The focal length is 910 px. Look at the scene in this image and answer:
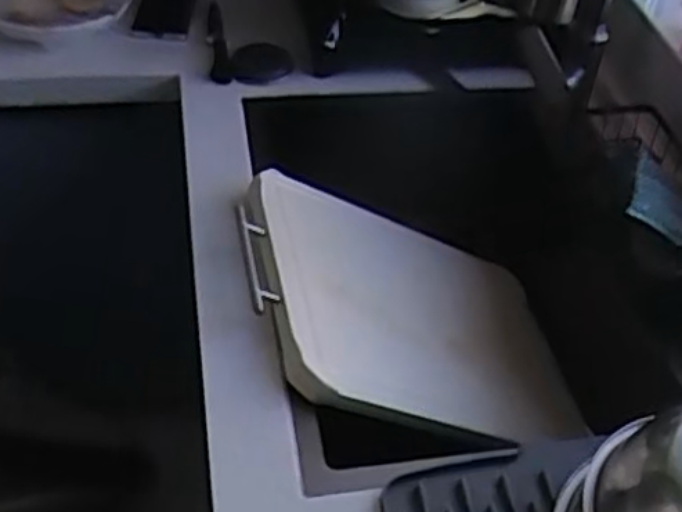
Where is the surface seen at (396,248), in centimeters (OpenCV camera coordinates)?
(6.2, -0.8, 101.2)

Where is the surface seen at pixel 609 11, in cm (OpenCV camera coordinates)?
(31.4, -28.5, 106.1)

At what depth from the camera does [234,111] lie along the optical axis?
3.862ft

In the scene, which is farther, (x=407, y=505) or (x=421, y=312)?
(x=421, y=312)

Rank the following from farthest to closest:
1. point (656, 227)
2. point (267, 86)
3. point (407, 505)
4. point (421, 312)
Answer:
point (267, 86) > point (421, 312) > point (656, 227) > point (407, 505)

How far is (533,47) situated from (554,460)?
2.133ft

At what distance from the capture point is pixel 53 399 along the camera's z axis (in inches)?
55.95

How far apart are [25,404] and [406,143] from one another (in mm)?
712

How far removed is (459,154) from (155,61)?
0.427 metres

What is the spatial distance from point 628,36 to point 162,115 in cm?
60.4

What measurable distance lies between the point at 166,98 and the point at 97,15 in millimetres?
132

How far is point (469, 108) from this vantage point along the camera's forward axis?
125.6 cm

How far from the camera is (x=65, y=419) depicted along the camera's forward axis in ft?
4.648

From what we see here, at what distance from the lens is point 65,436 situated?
1417 mm

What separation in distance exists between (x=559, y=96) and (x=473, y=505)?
65.9 centimetres

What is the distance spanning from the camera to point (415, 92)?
1242 mm

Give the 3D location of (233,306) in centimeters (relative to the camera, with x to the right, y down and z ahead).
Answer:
(-10.6, 5.0, 89.8)

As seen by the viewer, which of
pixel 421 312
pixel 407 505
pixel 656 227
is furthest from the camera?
pixel 421 312

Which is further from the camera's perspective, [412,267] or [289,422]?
[412,267]

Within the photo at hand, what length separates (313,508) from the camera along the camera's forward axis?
2.397 ft

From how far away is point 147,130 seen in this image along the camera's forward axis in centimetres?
122.9

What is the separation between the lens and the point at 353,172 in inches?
48.92

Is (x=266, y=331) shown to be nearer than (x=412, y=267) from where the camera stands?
Yes
